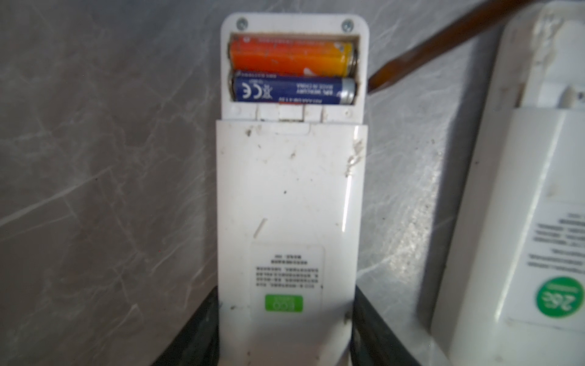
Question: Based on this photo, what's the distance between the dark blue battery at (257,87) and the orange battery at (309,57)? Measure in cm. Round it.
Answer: My estimate is 2 cm.

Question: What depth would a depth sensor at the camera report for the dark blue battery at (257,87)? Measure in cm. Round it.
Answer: It's roughly 7 cm from the lens.

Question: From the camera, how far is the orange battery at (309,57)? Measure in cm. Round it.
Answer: 7 cm.

